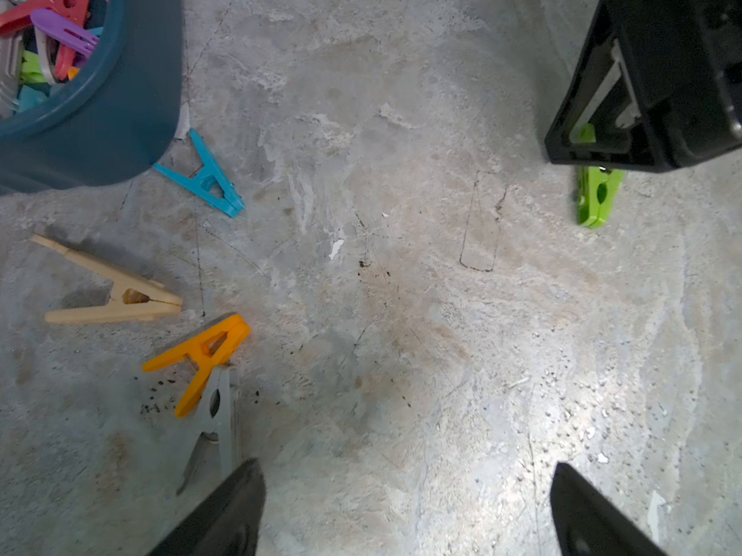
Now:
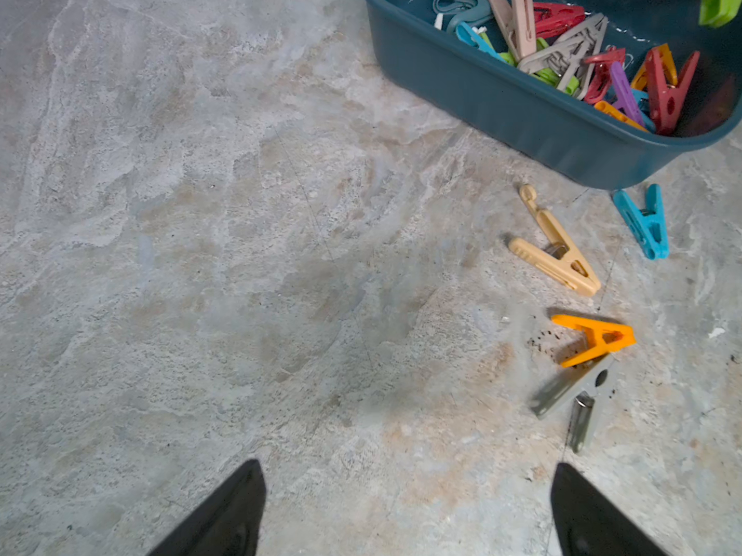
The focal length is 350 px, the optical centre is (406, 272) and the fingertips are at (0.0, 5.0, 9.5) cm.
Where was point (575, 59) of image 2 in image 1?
out of view
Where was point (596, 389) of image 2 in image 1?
[214, 419]
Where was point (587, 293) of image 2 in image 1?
[175, 311]
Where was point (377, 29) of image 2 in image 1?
out of view
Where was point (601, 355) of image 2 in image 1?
[207, 376]
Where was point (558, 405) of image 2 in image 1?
[195, 463]
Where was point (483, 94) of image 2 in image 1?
out of view
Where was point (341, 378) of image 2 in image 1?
out of view
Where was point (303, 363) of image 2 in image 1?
out of view
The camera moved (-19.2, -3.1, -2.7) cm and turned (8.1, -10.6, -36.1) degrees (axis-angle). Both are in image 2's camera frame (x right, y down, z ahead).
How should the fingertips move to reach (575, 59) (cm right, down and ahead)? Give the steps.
Match in image 1: out of view, so can't triangulate
Depth ≈ 24.4 cm
Right of the camera ≈ 11.8 cm
Down from the camera ≈ -13.9 cm
From the fingertips = (right, down, depth) - fingertips = (11.8, -13.9, 24.4) - (0.0, 5.0, 9.5) = (11.8, -18.9, 14.9) cm
If I closed now, would that point be between the fingertips? no
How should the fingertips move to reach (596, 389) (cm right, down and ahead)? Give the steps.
Match in image 1: (214, 419)
Lens distortion: small
Without the rotation = (214, 419) rotated by (-8.1, 10.6, 36.1) degrees = (222, 341)
Parallax in x = 222 - 596 = -374 px
Pixels from centre = 222 - 406 = -184 px
Depth = (focal length * move right - pixels from centre * move ahead) / parallax = (350 * (-19.2) - (-184) * (-2.7)) / (-374) = (-6720 - 496.8) / (-374) = -7216.8 / (-374) = 19.3 cm
Right of the camera ≈ 10.5 cm
Down from the camera ≈ 6.0 cm
From the fingertips = (right, down, depth) - fingertips = (10.5, 6.0, 19.3) - (0.0, 5.0, 9.5) = (10.5, 1.0, 9.8) cm
If I closed now, would that point be between the fingertips? no
